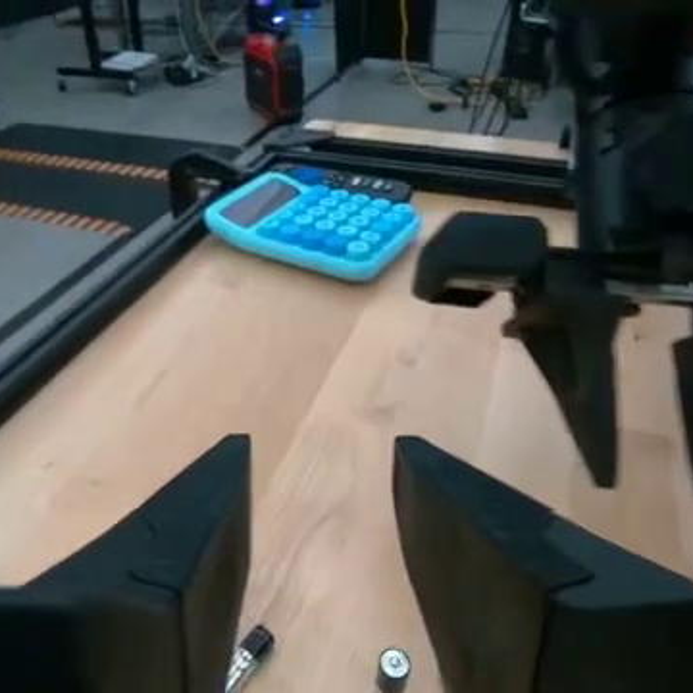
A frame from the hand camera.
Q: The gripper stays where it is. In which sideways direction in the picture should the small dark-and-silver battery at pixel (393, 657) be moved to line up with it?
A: left
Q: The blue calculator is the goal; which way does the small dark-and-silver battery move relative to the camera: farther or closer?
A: farther
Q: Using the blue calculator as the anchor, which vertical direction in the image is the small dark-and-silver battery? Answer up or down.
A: down
